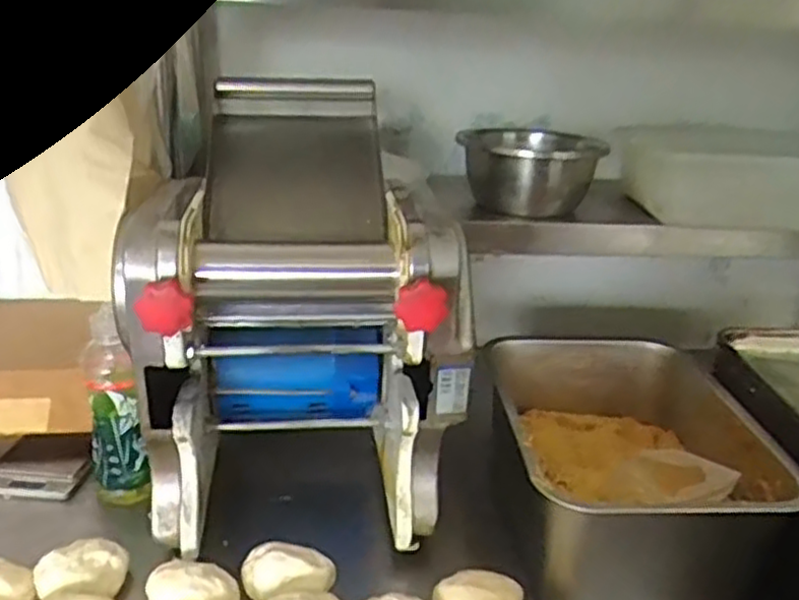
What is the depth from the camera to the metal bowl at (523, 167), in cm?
95.8
